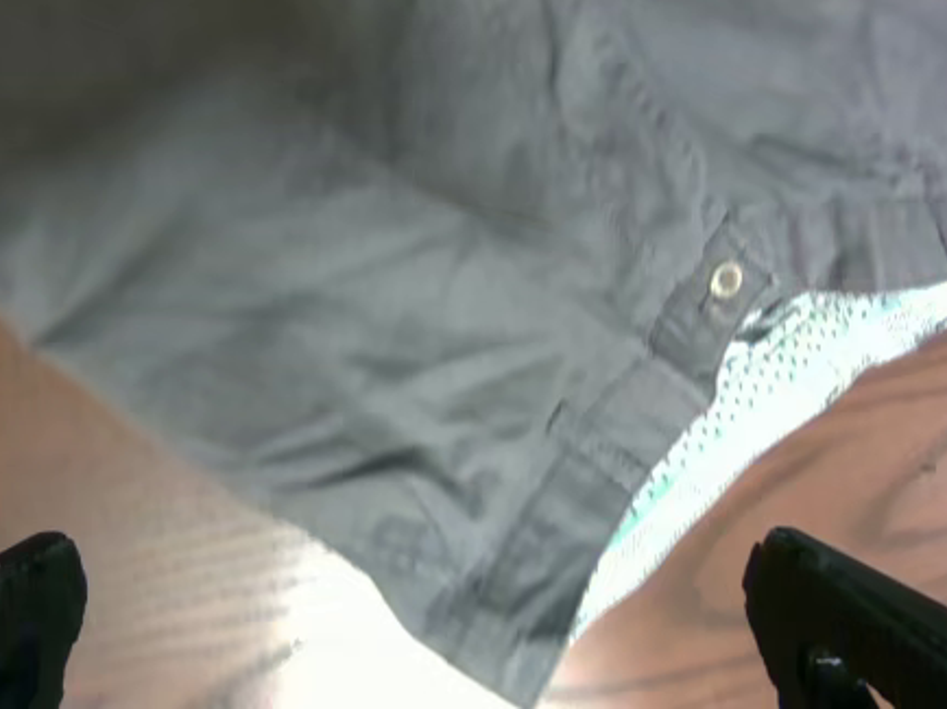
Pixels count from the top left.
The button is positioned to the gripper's right.
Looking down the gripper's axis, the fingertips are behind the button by 202 mm.
